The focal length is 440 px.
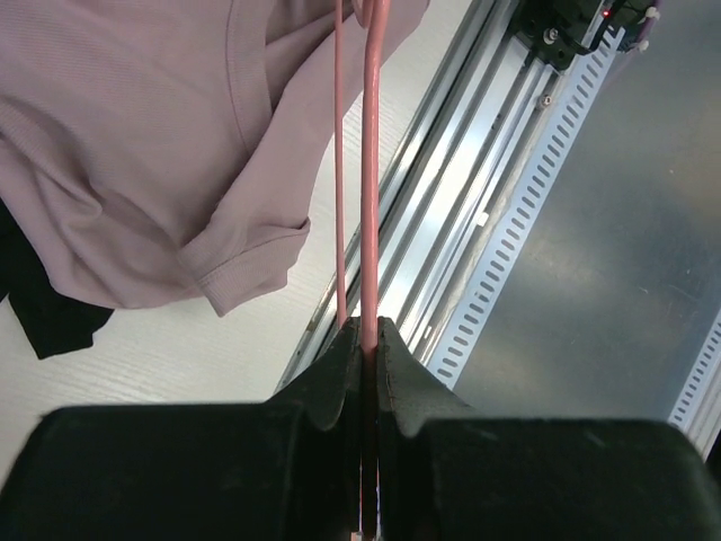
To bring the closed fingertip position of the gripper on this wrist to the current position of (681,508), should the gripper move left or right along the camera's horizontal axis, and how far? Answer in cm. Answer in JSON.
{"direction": "right", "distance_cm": 2.0}

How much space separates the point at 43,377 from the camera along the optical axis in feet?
0.91

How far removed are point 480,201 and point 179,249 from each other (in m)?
0.26

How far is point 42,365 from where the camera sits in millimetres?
276

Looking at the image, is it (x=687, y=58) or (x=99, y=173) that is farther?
(x=687, y=58)

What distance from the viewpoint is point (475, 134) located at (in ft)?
1.25

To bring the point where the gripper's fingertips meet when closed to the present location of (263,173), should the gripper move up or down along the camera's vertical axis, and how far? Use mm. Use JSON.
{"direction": "up", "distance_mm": 80}

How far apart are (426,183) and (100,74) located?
23.8cm

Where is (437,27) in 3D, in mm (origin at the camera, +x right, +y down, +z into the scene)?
(57, -195, 349)

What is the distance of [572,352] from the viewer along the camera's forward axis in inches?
18.48

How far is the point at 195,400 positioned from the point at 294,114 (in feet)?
0.70

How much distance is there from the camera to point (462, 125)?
37.4 centimetres

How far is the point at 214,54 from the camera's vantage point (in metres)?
0.27

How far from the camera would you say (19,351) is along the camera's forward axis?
0.27m

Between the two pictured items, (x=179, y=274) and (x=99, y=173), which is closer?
(x=99, y=173)

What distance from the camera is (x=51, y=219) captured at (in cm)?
23.3

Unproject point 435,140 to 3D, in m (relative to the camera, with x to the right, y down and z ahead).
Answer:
(0.057, -0.108, 0.364)

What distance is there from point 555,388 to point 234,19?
0.45 m

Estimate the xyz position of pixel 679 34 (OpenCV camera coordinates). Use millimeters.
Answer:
(325, -246, 452)

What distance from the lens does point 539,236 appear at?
1.389 ft

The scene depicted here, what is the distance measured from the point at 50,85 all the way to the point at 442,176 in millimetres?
271

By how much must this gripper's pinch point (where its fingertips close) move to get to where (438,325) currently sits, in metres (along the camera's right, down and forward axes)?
(0.064, 0.029, 0.246)

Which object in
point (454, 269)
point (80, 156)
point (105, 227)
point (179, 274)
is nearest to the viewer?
point (80, 156)

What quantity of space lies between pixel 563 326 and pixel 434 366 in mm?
159

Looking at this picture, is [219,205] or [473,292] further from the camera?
[473,292]

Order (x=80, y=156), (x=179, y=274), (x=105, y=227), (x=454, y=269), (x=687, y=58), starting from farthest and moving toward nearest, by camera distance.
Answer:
1. (x=687, y=58)
2. (x=454, y=269)
3. (x=179, y=274)
4. (x=105, y=227)
5. (x=80, y=156)

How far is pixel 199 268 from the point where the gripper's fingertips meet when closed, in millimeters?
128
